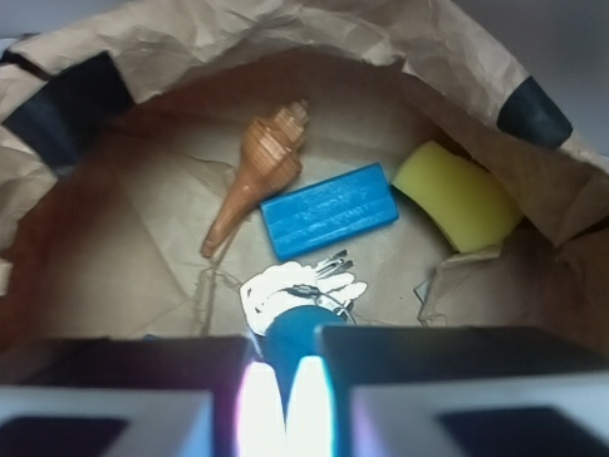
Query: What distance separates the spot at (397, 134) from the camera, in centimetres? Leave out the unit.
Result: 21.2
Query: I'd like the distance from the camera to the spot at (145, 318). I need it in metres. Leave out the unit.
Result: 0.198
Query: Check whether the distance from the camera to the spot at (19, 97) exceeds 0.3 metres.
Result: No
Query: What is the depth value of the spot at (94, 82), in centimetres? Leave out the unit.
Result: 12.2
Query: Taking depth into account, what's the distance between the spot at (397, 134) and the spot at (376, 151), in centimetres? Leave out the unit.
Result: 1.3
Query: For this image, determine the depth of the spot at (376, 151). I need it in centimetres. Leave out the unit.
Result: 21.4
